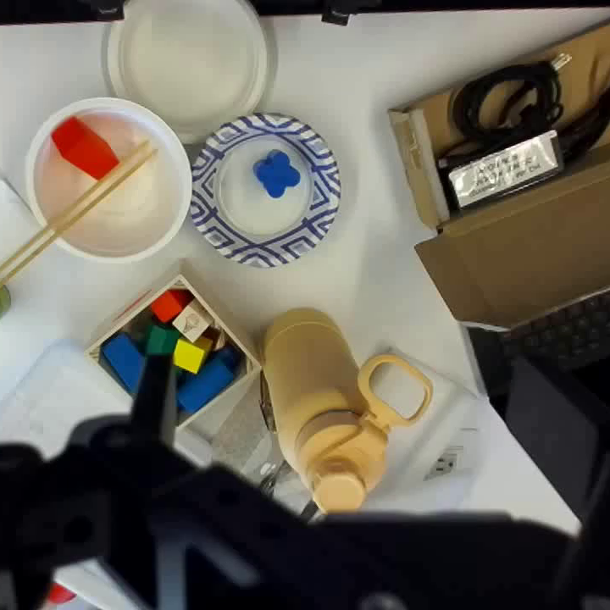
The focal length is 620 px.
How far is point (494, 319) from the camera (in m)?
0.498
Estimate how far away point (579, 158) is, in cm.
62.7
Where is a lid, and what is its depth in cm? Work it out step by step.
Location: (187, 49)
Edges: (108, 71), (268, 71)
Apparent size = 268 − 108 = 160 px
Physical size ≈ 15.0 cm
Depth = focal length × physical size ÷ apparent size = 620 × 15.0 ÷ 160 = 58.1 cm
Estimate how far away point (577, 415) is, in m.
0.128
